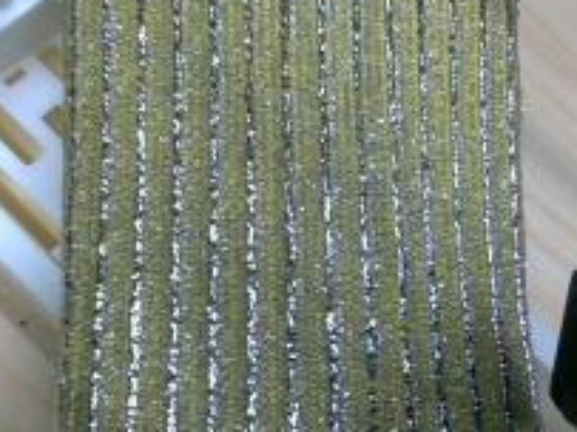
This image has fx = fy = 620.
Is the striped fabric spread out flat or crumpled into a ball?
The striped fabric is spread out flat.
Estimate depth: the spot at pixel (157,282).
9.4 centimeters
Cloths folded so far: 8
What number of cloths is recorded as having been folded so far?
8 cloths
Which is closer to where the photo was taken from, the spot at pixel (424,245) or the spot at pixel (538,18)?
The spot at pixel (424,245)
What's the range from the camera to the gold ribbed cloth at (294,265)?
9.9 centimeters
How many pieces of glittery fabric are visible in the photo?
There is one piece of glittery fabric visible.
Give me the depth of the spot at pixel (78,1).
10.5 centimeters
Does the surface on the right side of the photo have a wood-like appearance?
Yes, the surface on the right side has a light wood-like appearance.
